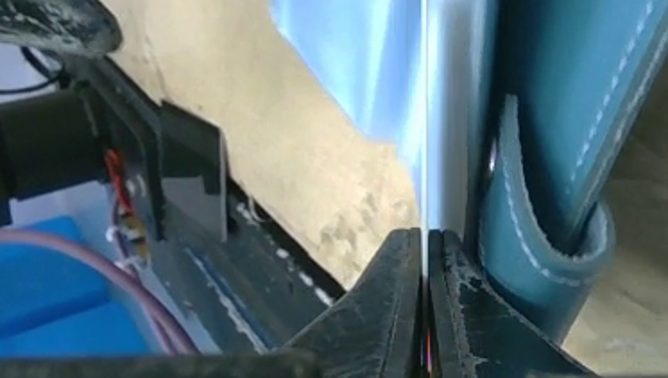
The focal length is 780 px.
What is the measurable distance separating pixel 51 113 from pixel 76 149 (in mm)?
26

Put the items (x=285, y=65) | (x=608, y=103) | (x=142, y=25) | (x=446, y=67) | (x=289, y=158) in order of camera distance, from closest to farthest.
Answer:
1. (x=608, y=103)
2. (x=446, y=67)
3. (x=285, y=65)
4. (x=289, y=158)
5. (x=142, y=25)

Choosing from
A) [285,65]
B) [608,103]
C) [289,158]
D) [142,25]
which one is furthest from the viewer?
[142,25]

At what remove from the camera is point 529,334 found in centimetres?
9.0

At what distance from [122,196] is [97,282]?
0.215 m

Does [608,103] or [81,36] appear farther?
[81,36]

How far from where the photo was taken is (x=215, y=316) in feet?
1.394

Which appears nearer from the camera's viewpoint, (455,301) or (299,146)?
(455,301)

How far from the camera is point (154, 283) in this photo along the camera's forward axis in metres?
0.568

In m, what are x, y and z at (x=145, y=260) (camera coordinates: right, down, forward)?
(-0.125, 0.047, 0.557)

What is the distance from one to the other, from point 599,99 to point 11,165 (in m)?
0.433

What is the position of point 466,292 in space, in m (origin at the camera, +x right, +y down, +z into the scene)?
(0.018, 0.014, 0.106)

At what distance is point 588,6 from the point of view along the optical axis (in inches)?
4.55

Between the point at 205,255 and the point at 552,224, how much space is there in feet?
1.037

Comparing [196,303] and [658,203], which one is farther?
[196,303]

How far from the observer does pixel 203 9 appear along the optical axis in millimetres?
332

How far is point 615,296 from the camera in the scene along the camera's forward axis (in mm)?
161

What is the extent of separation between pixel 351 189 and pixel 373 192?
1.5 cm

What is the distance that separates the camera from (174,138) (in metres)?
0.415

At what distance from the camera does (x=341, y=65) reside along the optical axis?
0.646ft

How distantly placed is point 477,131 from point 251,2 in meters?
0.170

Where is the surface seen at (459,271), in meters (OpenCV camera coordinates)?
(0.019, 0.012, 0.115)

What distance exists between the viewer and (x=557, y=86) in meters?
0.123
